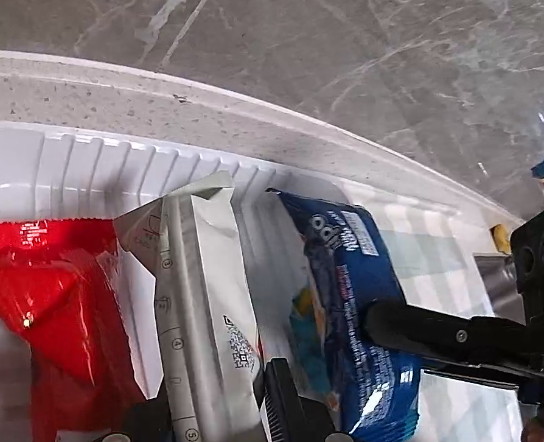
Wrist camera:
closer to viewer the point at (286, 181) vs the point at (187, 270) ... The point at (187, 270)
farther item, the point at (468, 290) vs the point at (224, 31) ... The point at (468, 290)
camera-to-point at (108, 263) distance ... 13.9 cm
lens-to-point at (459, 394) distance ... 33.7 cm
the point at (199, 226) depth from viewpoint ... 11.5 cm
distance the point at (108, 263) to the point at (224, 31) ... 12.5 cm
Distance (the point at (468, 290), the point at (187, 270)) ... 48.6 cm
